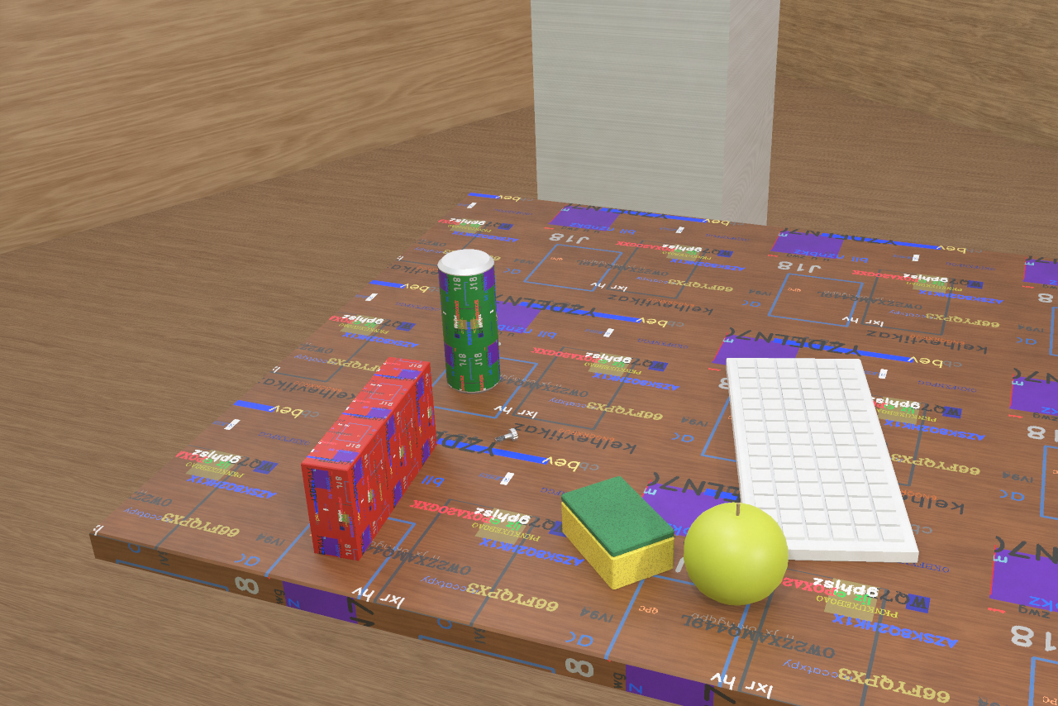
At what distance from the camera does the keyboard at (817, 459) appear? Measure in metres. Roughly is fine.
~1.06 meters

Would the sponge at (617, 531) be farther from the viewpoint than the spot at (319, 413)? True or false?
False

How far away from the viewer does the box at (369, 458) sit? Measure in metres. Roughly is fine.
~0.98 meters

